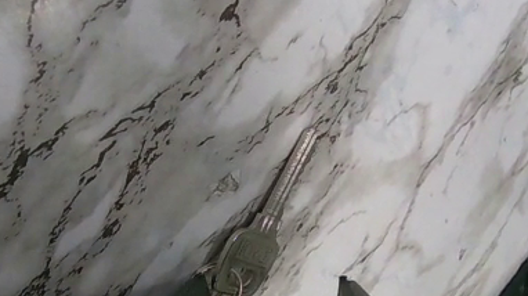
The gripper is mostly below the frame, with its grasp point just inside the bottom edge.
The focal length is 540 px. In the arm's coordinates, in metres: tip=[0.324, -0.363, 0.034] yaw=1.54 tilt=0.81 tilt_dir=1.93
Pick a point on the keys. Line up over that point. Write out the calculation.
Keys: at (259, 242)
Going straight down, the gripper lands at: (237, 269)
Gap right in the image ≈ 0.008 m
Gap up in the image ≈ 0.006 m
Image right, in the arm's axes = (cos(yaw), sin(yaw)) = (cos(1.54), sin(1.54)) = (0.031, 1.000)
Image up, in the arm's axes = (-sin(yaw), cos(yaw)) = (-1.000, 0.031)
Move = gap right × image right + gap up × image up = 0.008 × (0.031, 1.000) + 0.006 × (-1.000, 0.031) = (-0.006, 0.008) m
Goal = tip + move = (0.324, -0.363) + (-0.006, 0.008) = (0.318, -0.355) m
Length of the move = √((-0.006)² + 0.008²) = 0.010 m
Lined up before the move (within 0.02 m)? 0.010 < 0.02, so yes
